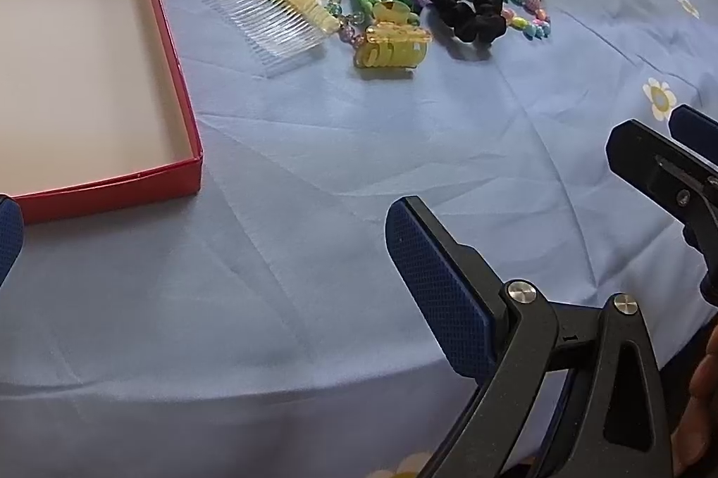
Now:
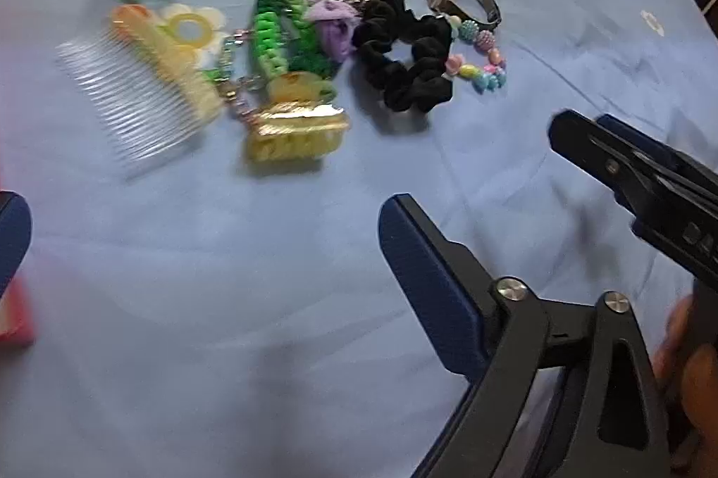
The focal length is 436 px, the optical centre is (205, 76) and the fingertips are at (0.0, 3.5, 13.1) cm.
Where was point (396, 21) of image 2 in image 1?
out of view
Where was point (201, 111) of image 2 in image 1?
[324, 28]
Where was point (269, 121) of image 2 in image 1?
[374, 33]
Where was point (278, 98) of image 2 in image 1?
[379, 18]
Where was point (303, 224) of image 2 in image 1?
[403, 113]
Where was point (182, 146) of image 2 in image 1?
[310, 56]
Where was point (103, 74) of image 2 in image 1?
[243, 9]
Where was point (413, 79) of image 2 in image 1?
[476, 15]
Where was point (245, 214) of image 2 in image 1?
[361, 103]
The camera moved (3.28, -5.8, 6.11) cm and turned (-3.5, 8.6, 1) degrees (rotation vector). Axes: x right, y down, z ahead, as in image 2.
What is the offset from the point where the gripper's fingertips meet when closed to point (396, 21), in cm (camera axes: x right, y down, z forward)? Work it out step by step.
In image 1: out of view, so can't triangulate
Depth by eye ≈ 23.7 cm
Right of the camera ≈ 11.2 cm
Down from the camera ≈ -3.2 cm
From the fingertips = (right, down, depth) - fingertips = (11.2, -3.2, 23.7) - (0.0, 3.5, 13.1) = (11.2, -6.7, 10.6) cm
Between the fingers? no
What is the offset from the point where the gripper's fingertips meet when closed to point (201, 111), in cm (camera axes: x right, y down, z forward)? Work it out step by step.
In image 1: (324, 28)
Lens distortion: small
Corrected for the turn = (324, 28) rotated by (3.5, -8.6, -1) degrees = (256, 1)
Disparity in y = 1 - 111 = -110 px
Pixels from centre = 1 - 76 = -75 px
Depth = (focal length * move down - pixels from centre * move ahead) / disparity = (436 * (-5.8) - (-75) * 6.11) / (-110) = (-2528.8 - (-458.25)) / (-110) = -2070.55 / (-110) = 18.8 cm
Right of the camera = (x - centre x) * depth / focal length = (201 - 205) * 18.8 / 436 = -0.2 cm
Down from the camera = (y - centre y) * depth / focal length = (111 - 76) * 18.8 / 436 = 1.5 cm
From the fingertips = (right, down, depth) - fingertips = (-0.2, 1.5, 18.8) - (0.0, 3.5, 13.1) = (-0.2, -2.0, 5.7) cm
Between the fingers? no
